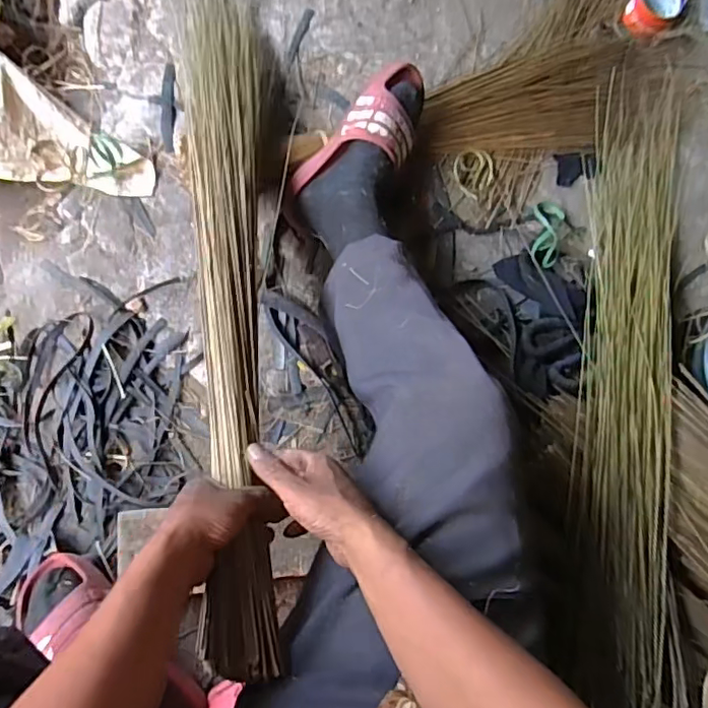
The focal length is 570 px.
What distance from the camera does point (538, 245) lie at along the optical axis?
2.851 feet

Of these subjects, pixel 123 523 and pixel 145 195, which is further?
pixel 145 195

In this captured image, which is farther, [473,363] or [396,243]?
[396,243]

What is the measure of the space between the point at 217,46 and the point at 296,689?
818 millimetres

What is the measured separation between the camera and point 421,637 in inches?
16.16

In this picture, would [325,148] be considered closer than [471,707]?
No

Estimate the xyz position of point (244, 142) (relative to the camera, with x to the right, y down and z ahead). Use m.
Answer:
(-0.143, -0.273, 0.744)

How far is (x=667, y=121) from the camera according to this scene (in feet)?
3.152

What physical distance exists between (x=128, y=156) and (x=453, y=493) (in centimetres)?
63.5

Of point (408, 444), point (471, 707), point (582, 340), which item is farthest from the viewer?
point (582, 340)

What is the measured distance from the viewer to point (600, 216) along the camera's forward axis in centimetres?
89.9

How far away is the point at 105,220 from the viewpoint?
799 millimetres

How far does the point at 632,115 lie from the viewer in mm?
951

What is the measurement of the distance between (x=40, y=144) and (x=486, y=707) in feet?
2.760

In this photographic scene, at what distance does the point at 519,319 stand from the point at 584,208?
223 mm

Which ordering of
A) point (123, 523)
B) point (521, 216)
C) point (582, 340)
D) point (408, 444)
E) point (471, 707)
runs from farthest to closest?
point (521, 216) → point (582, 340) → point (123, 523) → point (408, 444) → point (471, 707)

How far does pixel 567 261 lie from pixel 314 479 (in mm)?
590

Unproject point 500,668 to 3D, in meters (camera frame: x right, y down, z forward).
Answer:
(0.096, 0.207, 0.375)

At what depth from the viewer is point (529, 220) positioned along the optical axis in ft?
2.954

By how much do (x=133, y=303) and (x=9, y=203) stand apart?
0.255 m

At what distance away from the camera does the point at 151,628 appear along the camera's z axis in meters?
0.411

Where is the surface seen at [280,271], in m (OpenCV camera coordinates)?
(-0.106, -0.118, 0.824)

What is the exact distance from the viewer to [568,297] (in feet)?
2.759
